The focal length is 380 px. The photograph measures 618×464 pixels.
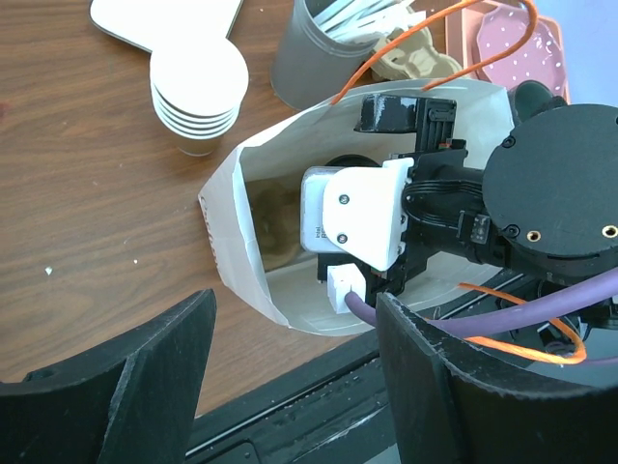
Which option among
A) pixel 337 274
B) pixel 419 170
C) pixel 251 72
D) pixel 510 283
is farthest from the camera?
pixel 510 283

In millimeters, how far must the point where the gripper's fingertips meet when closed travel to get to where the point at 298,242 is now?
327

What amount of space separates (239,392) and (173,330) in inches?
15.33

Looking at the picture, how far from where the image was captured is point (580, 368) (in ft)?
2.030

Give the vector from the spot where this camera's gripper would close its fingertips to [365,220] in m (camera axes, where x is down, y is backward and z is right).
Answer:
(-0.031, -0.037, 0.033)

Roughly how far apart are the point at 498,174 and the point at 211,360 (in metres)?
0.393

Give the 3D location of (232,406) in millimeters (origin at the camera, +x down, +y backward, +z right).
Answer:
(204, -446, -99)

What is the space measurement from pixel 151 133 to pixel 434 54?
0.412 metres

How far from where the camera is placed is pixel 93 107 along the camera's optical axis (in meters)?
0.452

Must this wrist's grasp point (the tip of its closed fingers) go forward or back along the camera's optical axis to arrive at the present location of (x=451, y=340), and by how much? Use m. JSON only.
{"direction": "back", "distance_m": 0.053}

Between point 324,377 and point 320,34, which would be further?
point 324,377

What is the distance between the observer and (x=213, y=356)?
449 mm

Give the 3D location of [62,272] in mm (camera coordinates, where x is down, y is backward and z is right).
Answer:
(41, -414, -281)

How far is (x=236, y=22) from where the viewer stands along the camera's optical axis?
52.9cm

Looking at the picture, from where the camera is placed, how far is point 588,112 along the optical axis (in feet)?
0.440

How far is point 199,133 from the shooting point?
0.375 meters

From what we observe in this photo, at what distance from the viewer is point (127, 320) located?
0.426 meters

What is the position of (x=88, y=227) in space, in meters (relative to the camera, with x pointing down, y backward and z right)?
(-0.009, -0.429, -0.261)

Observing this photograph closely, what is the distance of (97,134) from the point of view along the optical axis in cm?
44.8

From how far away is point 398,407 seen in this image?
112 millimetres

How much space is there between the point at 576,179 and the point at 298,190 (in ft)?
1.158

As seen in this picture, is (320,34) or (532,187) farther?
(320,34)

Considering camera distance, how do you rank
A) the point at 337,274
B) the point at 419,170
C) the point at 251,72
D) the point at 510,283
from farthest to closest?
the point at 510,283 > the point at 251,72 > the point at 419,170 > the point at 337,274

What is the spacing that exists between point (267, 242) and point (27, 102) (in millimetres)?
321

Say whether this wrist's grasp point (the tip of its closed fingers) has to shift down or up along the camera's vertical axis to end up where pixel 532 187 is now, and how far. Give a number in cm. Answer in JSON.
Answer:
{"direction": "up", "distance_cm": 4.3}

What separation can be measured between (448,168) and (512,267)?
69 mm

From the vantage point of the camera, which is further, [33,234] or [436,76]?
[436,76]
